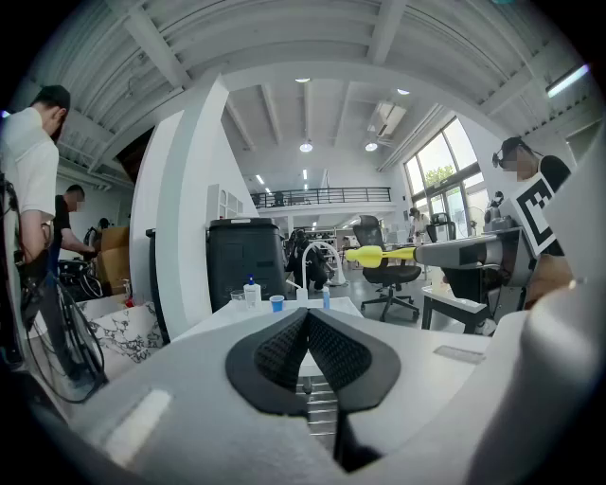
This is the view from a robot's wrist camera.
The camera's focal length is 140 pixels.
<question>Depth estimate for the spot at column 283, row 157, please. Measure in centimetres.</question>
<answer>about 562.0 centimetres</answer>
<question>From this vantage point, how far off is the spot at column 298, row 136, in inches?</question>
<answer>about 208.4 inches</answer>
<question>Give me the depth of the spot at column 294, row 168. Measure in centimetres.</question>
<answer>about 580.5 centimetres</answer>
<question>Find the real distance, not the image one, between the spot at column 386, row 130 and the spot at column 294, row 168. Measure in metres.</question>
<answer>about 4.054 metres</answer>
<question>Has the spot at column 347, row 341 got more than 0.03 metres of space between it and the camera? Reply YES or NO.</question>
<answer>YES</answer>
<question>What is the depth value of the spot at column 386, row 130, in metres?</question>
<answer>about 4.228 metres</answer>
